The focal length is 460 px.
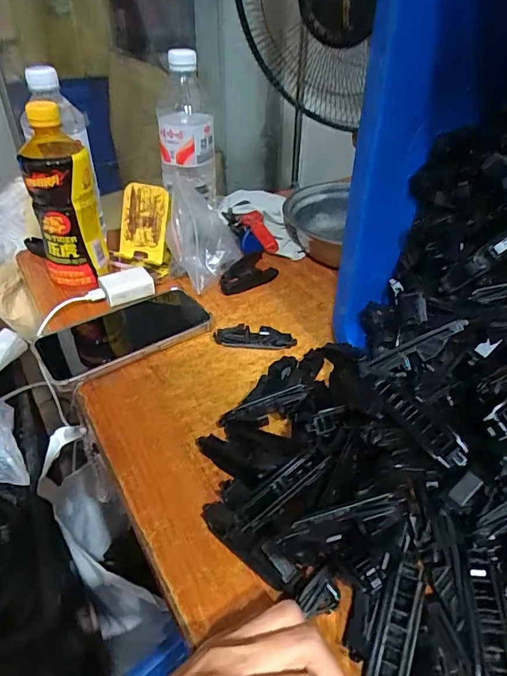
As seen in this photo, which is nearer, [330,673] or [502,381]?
[330,673]

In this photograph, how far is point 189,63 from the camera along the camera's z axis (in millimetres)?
532

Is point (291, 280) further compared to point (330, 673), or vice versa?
point (291, 280)

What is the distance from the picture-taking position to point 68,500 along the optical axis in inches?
26.17

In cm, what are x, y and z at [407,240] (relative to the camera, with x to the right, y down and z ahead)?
(13.8, -8.7, 41.6)

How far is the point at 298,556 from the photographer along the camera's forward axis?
11.34 inches

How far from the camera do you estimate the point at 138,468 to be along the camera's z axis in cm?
35.1

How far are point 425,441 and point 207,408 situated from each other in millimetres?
187

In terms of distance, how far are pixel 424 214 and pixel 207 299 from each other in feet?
0.80

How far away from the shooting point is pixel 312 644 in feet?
0.70

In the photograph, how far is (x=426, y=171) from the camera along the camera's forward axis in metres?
0.38

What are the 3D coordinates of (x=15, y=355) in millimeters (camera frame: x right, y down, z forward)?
(-375, 27, 731)

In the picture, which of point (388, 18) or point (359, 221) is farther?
point (359, 221)

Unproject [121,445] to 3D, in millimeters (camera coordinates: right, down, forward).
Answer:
(-104, 85, 367)

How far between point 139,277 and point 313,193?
0.911ft

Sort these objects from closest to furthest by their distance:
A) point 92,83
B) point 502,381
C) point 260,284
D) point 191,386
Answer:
point 502,381 → point 191,386 → point 260,284 → point 92,83

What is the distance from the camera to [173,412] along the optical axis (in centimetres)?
39.7

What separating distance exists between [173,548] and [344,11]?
2.207 ft

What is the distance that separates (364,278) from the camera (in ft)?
1.37

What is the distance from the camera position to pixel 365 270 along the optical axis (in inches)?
16.28

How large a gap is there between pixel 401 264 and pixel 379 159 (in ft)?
0.37

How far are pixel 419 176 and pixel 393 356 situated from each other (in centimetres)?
15.7

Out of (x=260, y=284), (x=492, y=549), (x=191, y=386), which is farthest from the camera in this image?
(x=260, y=284)
